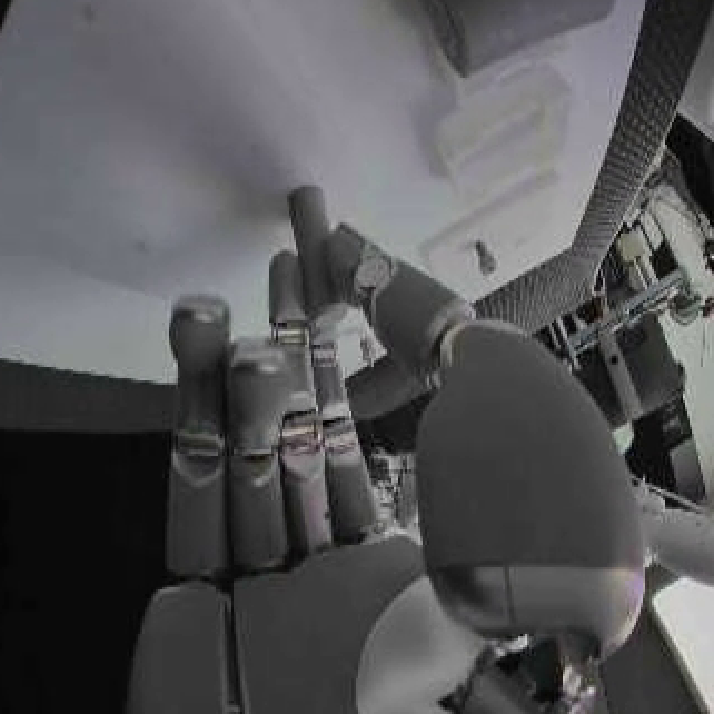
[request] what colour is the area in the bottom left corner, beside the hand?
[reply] black
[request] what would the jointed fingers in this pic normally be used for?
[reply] gripping and handling things
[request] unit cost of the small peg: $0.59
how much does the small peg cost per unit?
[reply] the small peg costs $0.59 per unit.
[request] From this vantage point, how far off is the point at 568,101?
[reply] I'd say 117 mm.
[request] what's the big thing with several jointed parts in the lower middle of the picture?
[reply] a robot hand
[request] Compared with the point at 359,61, is the point at 201,241 farther from the camera? (yes/no)
[reply] Yes
[request] Which is more close to camera, the point at 350,123 or the point at 194,76?
[reply] The point at 194,76, it seems.
